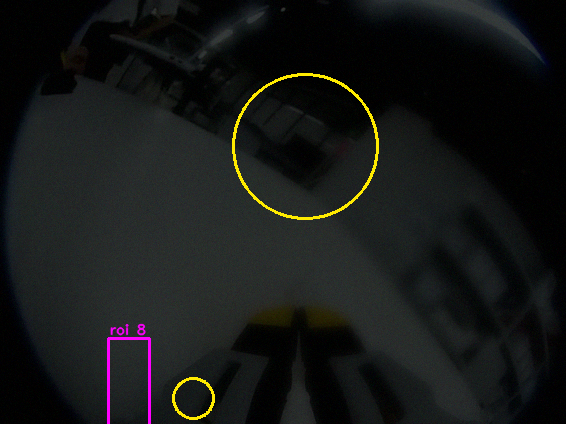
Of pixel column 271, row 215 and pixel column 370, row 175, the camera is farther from pixel column 370, row 175.
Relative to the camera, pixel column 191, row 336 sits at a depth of nine centimetres.
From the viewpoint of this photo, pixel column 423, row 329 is fifty-one centimetres away.
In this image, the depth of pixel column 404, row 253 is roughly one hundred four centimetres.
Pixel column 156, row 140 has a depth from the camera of twenty-two centimetres.
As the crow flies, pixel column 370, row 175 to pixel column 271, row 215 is two hundred thirty-five centimetres.
